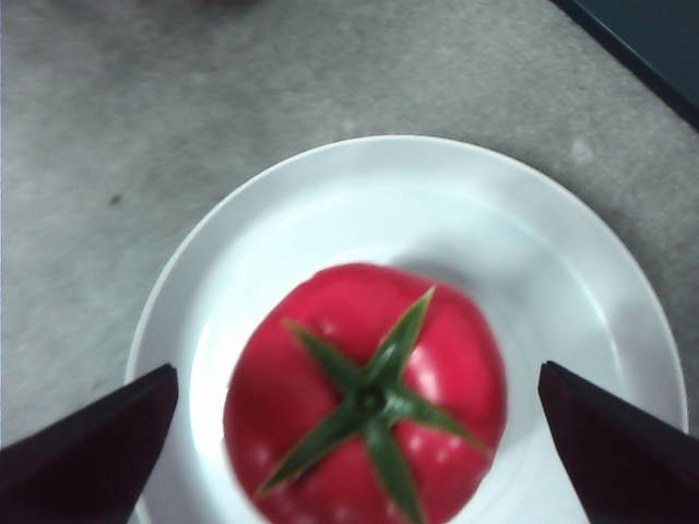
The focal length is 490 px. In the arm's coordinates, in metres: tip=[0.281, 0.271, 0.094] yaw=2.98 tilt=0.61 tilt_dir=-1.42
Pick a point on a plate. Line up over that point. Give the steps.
Plate: pixel (452, 212)
Where the gripper would land: (362, 378)
Error right in the image ~ 0.023 m
Error up in the image ~ 0.058 m
Image right, in the arm's axes = (cos(yaw), sin(yaw)) = (cos(2.98), sin(2.98)) = (-0.987, 0.161)
Image up, in the arm's axes = (-sin(yaw), cos(yaw)) = (-0.161, -0.987)
Move = error right * image right + error up * image up = 0.023 * (-0.987, 0.161) + 0.058 * (-0.161, -0.987) = (-0.032, -0.054) m
New position = tip + move = (0.281, 0.271) + (-0.032, -0.054) = (0.249, 0.217) m
Distance to move = sqrt((-0.032)**2 + (-0.054)**2) = 0.063 m
Lined up before the move (within 0.02 m)? 0.063 >= 0.02, so no
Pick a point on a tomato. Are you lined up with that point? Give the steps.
Tomato: pixel (339, 437)
Where the gripper would land: (362, 378)
Error right in the image ~ -0.004 m
Error up in the image ~ -0.013 m
Image right, in the arm's axes = (cos(yaw), sin(yaw)) = (cos(2.98), sin(2.98)) = (-0.987, 0.161)
Image up, in the arm's axes = (-sin(yaw), cos(yaw)) = (-0.161, -0.987)
Move = error right * image right + error up * image up = -0.004 * (-0.987, 0.161) + (-0.013) * (-0.161, -0.987) = (0.006, 0.012) m
New position = tip + move = (0.281, 0.271) + (0.006, 0.012) = (0.287, 0.283) m
Distance to move = sqrt(0.006**2 + 0.012**2) = 0.013 m
Lined up (within 0.02 m)? 0.013 < 0.02, so yes
